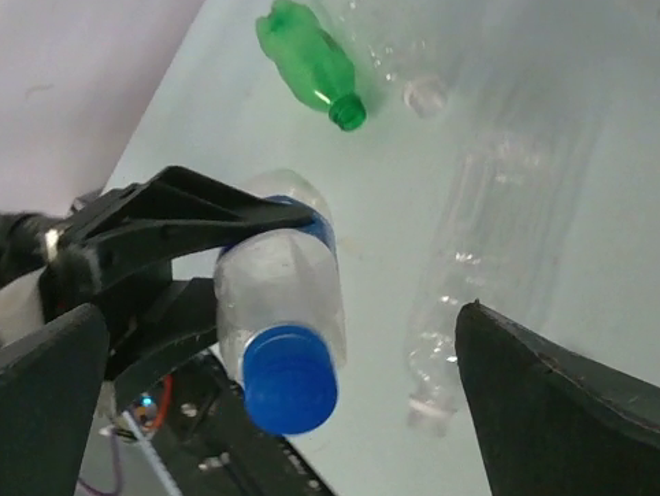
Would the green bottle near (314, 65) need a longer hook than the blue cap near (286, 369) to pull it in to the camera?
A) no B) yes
B)
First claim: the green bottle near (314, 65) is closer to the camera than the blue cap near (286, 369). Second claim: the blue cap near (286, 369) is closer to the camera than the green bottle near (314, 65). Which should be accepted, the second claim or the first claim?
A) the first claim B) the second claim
B)
